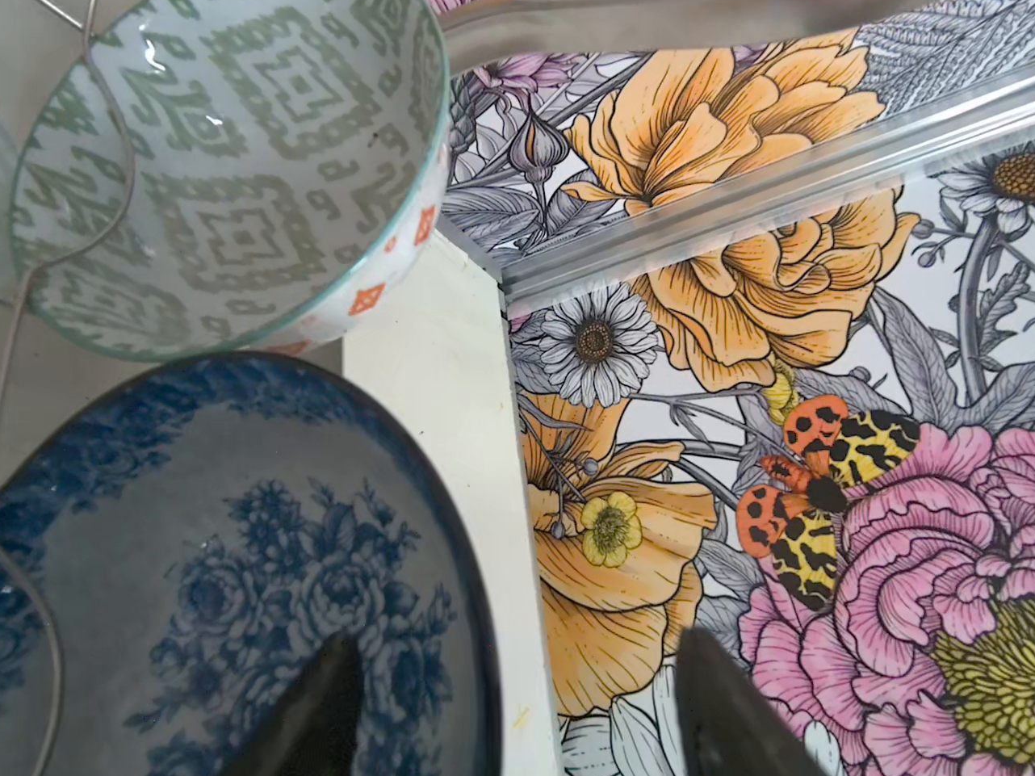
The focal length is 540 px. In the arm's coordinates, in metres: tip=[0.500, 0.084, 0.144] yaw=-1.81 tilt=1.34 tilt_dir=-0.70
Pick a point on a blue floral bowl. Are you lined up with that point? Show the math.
Blue floral bowl: pixel (195, 593)
Going straight down, the gripper lands at: (171, 686)
Offset right in the image: about -0.004 m
Offset up in the image: about 0.019 m
Image right, in the arm's axes = (cos(yaw), sin(yaw)) = (cos(-1.81), sin(-1.81)) = (-0.237, -0.972)
Image up, in the arm's axes = (-sin(yaw), cos(yaw)) = (0.972, -0.237)
Move = offset right * image right + offset up * image up = -0.004 * (-0.237, -0.972) + 0.019 * (0.972, -0.237) = (0.019, -0.001) m
New position = tip + move = (0.500, 0.084) + (0.019, -0.001) = (0.519, 0.083) m
Length of the move = sqrt(0.019^2 + (-0.001)^2) = 0.019 m
Lined up (within 0.02 m)? 0.019 < 0.02, so yes
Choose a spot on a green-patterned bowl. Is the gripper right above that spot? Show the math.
Green-patterned bowl: pixel (229, 147)
Going straight down, the gripper lands at: (171, 686)
Offset right in the image: about -0.038 m, after correcting for the viewing angle (in raw pixels, the point is right of the landing spot)
Offset up in the image: about 0.142 m
Image right, in the arm's axes = (cos(yaw), sin(yaw)) = (cos(-1.81), sin(-1.81)) = (-0.237, -0.972)
Image up, in the arm's axes = (-sin(yaw), cos(yaw)) = (0.972, -0.237)
Move = offset right * image right + offset up * image up = -0.038 * (-0.237, -0.972) + 0.142 * (0.972, -0.237) = (0.147, 0.003) m
New position = tip + move = (0.500, 0.084) + (0.147, 0.003) = (0.647, 0.087) m
Length of the move = sqrt(0.147^2 + 0.003^2) = 0.147 m
Lined up (within 0.02 m)? 0.147 >= 0.02, so no
